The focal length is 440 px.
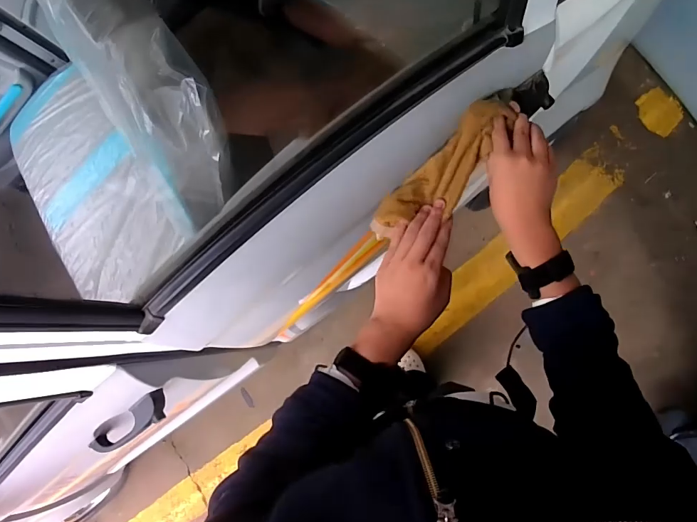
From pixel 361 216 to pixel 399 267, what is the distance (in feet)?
0.442

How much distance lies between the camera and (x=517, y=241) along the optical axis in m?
0.435

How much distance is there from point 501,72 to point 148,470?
1632 millimetres

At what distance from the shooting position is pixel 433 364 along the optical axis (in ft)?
4.386

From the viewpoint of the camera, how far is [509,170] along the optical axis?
43.1cm

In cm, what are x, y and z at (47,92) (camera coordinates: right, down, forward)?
(-82.1, -52.0, 96.6)

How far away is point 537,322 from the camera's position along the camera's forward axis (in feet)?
1.448

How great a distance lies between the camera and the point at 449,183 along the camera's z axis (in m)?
0.492

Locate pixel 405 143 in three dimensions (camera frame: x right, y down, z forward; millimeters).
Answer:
(76, -153, 553)

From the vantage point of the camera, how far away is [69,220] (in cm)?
90.0

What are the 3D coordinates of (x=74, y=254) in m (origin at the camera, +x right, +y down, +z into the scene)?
(-0.639, -0.034, 0.889)

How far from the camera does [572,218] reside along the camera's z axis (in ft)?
4.392

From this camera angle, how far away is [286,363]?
1.433 m

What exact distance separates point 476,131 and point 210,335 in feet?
1.363

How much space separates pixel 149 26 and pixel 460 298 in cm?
114.0

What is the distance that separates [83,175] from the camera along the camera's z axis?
35.94 inches
